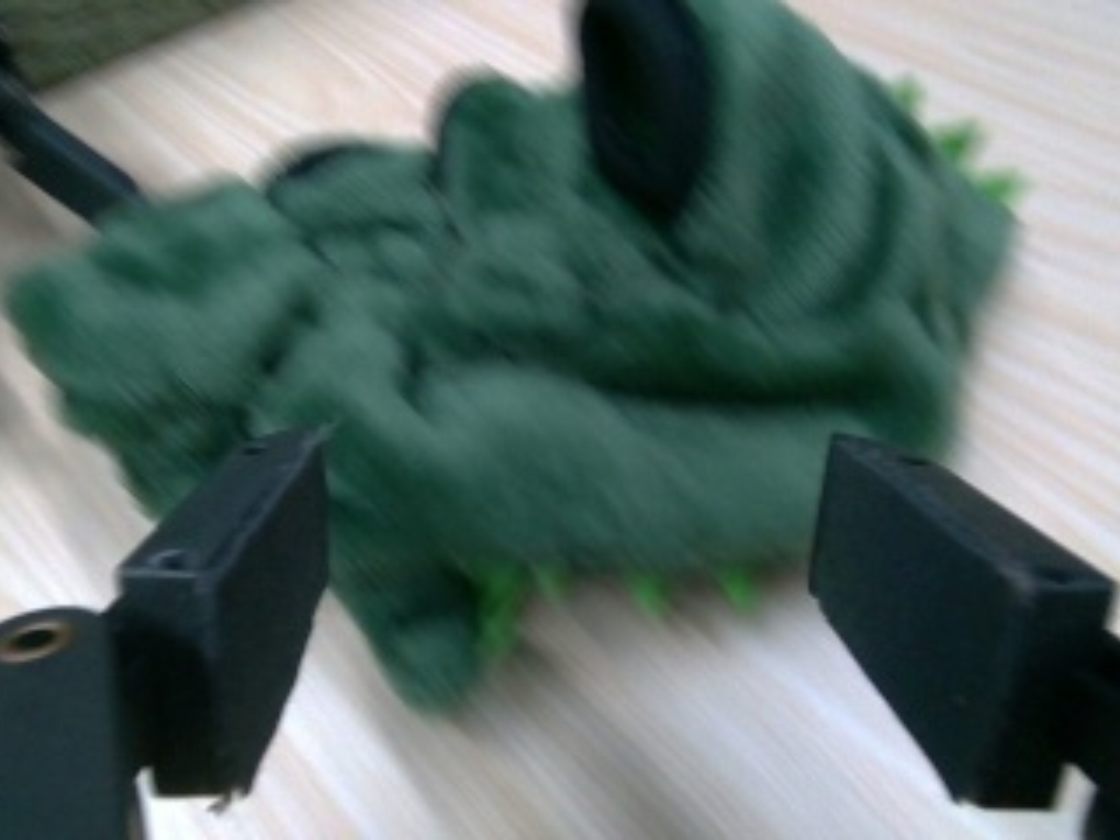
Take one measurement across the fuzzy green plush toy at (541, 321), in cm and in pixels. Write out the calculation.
True size ≈ 13.5 cm
Endpoints: (445, 105), (664, 598)
Apparent size = sqrt((664 - 445)^2 + (598 - 105)^2) = 539 px
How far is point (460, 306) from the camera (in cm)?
16.5
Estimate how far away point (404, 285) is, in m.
0.179
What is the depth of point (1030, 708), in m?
0.068
